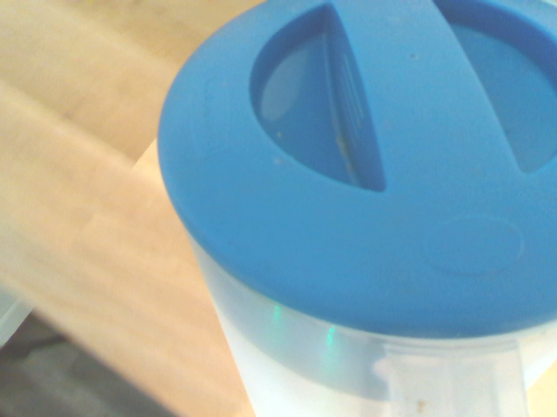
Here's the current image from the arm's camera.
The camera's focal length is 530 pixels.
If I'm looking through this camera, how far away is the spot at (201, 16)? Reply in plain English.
It's 501mm away.

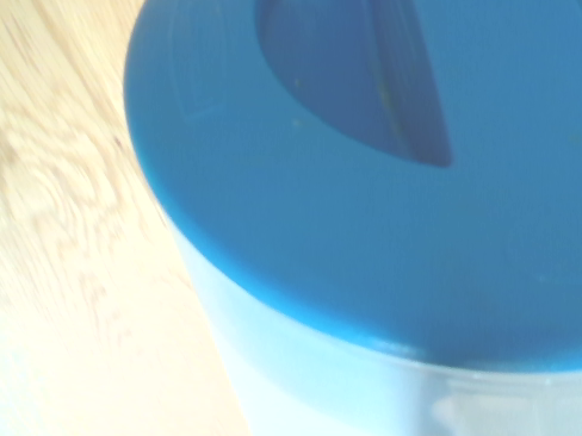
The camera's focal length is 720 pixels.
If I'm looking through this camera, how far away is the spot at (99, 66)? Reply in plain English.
It's 364mm away.

